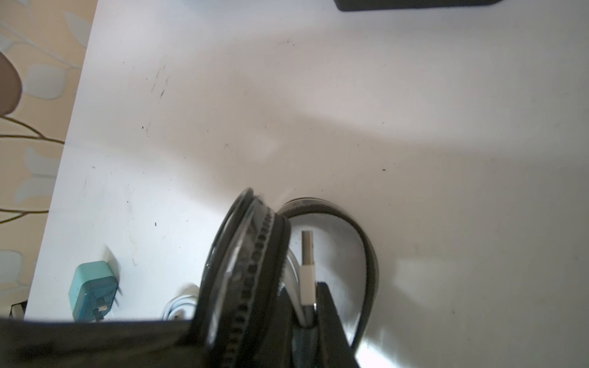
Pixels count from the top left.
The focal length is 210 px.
With the gripper as reference, the light teal plug adapter sits to the left.
